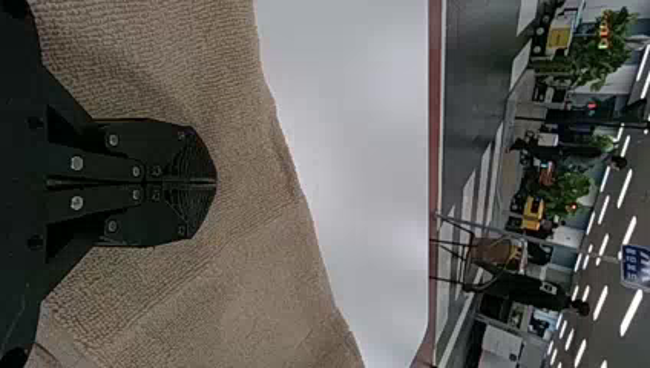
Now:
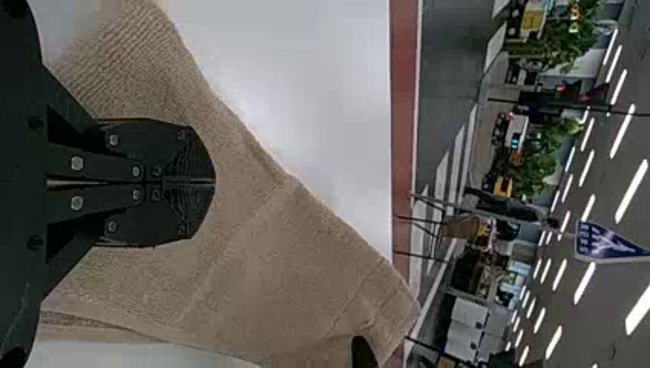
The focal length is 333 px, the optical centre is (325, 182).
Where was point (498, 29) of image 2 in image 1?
[523, 48]
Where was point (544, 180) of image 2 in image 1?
[578, 200]
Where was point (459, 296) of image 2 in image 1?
[489, 324]
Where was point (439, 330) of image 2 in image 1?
[468, 361]
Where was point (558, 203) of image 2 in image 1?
[594, 225]
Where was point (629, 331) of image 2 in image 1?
out of view
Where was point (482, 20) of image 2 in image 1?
[507, 38]
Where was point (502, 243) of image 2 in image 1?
[534, 267]
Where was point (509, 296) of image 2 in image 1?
[544, 326]
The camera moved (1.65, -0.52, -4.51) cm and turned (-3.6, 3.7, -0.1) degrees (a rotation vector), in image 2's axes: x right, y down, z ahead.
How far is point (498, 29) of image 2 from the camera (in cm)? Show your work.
Same point in image 1: (523, 48)
Lens distortion: small
With the camera's turn undone = (523, 48) rotated by (3.6, -3.7, 0.1) degrees = (500, 29)
Parallax in x = 500 − 498 = 2 px, too small to triangulate
Depth by eye ≈ 645.2 cm
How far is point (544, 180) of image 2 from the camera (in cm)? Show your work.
Same point in image 1: (578, 200)
Lens distortion: small
With the camera's turn undone = (578, 200) rotated by (3.6, -3.7, 0.1) degrees = (545, 179)
Parallax in x = 545 − 544 = 1 px, too small to triangulate
Depth by eye ≈ 933.3 cm
